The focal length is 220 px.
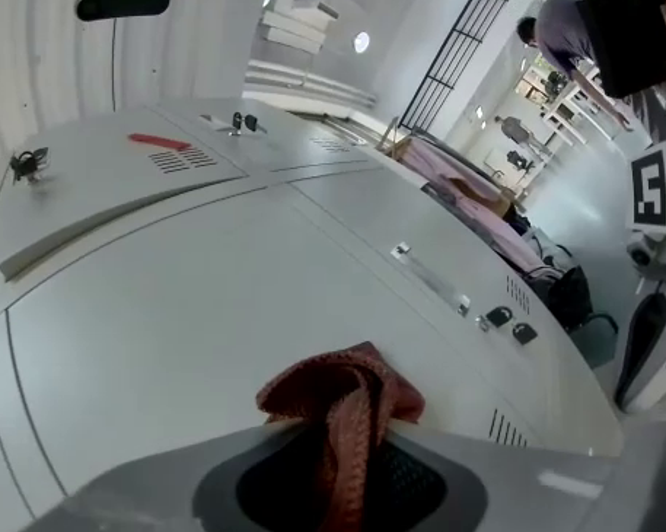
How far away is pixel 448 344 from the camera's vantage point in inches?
6.96

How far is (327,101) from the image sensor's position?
4.336 m

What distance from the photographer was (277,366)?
11.7cm

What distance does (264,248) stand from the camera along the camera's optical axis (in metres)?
0.177

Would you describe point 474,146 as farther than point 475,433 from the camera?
Yes

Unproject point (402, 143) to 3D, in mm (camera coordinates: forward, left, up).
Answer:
(1073, -357, 639)

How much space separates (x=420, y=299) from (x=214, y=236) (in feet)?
0.632

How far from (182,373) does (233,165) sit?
247 mm

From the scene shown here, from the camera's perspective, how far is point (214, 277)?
0.142m

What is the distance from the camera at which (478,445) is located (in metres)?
0.053

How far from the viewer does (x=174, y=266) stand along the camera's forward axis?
5.36 inches

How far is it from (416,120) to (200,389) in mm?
6175

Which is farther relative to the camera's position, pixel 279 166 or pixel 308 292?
pixel 279 166

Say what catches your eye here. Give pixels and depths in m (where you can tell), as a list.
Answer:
- door (177, 306): 0.118 m
- cloth (343, 400)

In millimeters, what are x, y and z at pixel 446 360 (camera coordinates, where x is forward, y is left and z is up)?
(164, -98, -78)

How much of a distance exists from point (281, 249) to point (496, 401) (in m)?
0.238

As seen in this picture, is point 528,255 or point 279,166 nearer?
point 279,166

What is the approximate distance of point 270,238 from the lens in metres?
0.187
